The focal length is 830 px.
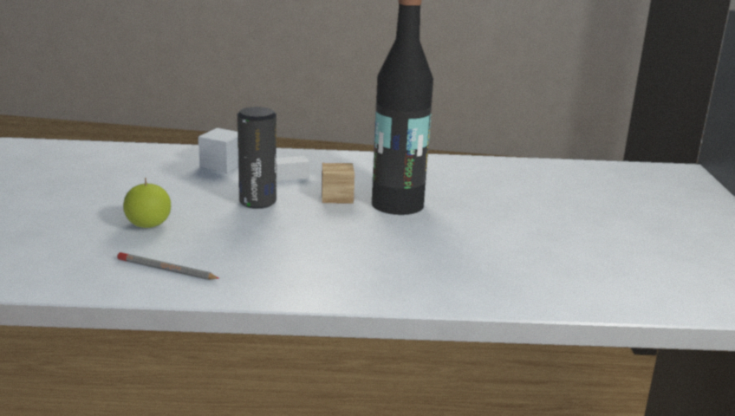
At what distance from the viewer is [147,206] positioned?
1050 mm

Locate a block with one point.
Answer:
(337, 183)

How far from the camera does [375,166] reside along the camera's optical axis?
1.15 m

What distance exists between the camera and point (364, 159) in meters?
1.36

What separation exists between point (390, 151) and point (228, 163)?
0.29 metres

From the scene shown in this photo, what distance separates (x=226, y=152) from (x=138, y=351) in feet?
4.11

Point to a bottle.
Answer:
(402, 120)

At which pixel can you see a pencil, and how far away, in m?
(166, 266), 0.971 m

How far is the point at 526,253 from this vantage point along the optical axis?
105.9 cm

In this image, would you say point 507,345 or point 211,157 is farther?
point 507,345

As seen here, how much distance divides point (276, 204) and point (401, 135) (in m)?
0.21

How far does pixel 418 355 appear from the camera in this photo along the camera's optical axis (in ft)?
7.78

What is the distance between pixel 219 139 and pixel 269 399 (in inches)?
42.30

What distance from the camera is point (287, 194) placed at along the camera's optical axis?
47.49 inches

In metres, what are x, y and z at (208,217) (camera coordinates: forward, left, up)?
(1.122, 0.215, -0.012)

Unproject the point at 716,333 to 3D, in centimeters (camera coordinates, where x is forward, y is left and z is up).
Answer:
(91.0, -38.3, -13.7)

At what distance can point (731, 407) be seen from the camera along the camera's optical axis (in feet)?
4.11

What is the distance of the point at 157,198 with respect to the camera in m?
1.06

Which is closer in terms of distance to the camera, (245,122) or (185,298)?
(185,298)

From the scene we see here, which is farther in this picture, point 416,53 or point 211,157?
point 211,157
